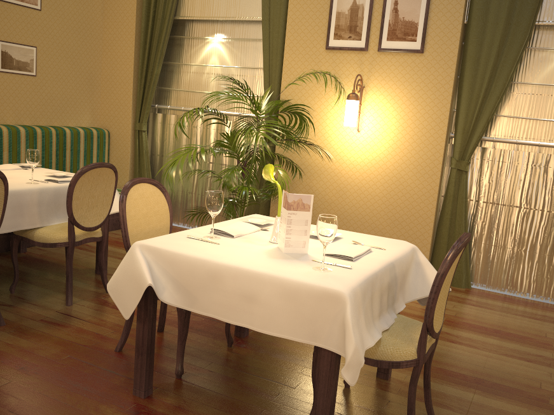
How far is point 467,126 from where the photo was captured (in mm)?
4827

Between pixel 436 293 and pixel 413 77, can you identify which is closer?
pixel 436 293

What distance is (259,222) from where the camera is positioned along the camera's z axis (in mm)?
3097

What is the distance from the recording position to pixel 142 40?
6.24 metres

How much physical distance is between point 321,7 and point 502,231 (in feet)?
8.61

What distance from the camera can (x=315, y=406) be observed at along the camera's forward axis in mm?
2233

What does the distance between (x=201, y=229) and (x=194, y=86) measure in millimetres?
3748

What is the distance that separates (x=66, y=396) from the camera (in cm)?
261

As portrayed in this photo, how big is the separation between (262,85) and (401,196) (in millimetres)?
1915

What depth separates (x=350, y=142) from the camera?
5303 mm

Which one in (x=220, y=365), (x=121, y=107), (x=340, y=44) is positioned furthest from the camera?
(x=121, y=107)

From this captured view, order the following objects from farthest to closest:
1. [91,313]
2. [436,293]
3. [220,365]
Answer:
[91,313]
[220,365]
[436,293]

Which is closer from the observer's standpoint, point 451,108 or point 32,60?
point 451,108

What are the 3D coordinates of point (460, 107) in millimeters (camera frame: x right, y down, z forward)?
(1581, -867, 4856)

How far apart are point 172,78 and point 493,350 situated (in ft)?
14.8

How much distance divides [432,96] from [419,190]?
838mm

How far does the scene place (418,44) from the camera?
193 inches

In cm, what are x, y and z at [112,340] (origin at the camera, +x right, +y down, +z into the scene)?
(-95, 77, 326)

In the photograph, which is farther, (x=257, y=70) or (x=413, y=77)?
(x=257, y=70)

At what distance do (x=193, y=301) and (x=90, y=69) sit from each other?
4.83m

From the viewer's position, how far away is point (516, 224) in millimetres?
4883

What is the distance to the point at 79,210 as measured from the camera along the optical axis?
3.71 metres

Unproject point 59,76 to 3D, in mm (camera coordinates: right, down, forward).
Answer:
(-2322, -1399, 6079)
